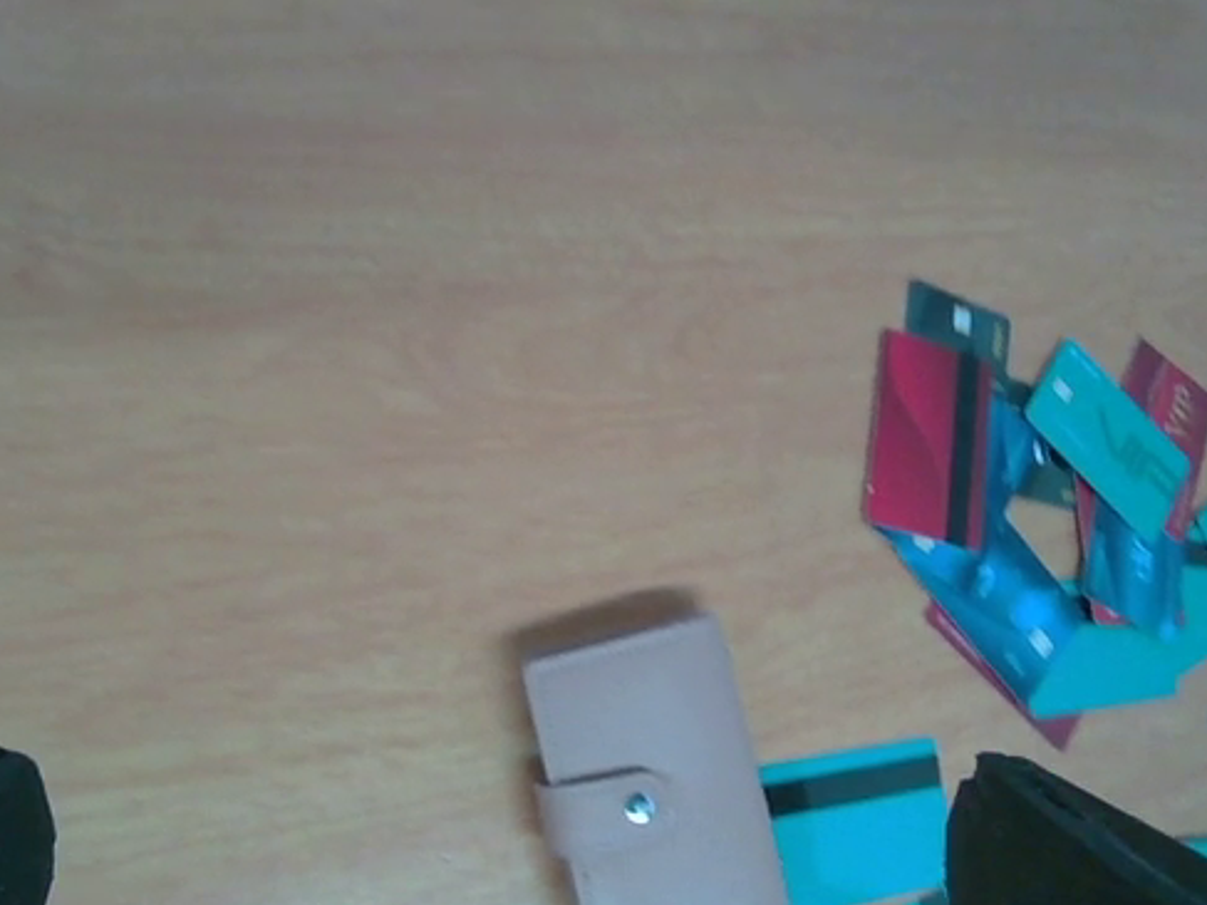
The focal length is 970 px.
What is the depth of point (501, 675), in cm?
32.7
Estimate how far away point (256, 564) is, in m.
0.31
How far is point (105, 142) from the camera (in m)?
0.32
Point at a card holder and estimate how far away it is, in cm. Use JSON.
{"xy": [653, 804], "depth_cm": 31.4}
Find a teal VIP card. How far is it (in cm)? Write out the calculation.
Position in the image: (1091, 422)
Edge pixels: (1043, 375), (1173, 505)
Size in pixels = √((1173 - 1043)² + (505 - 375)²) = 184 px
Actual size ≈ 8.7 cm
Depth = focal length · actual size / size in pixels = 970 · 8.7 / 184 = 45.9 cm
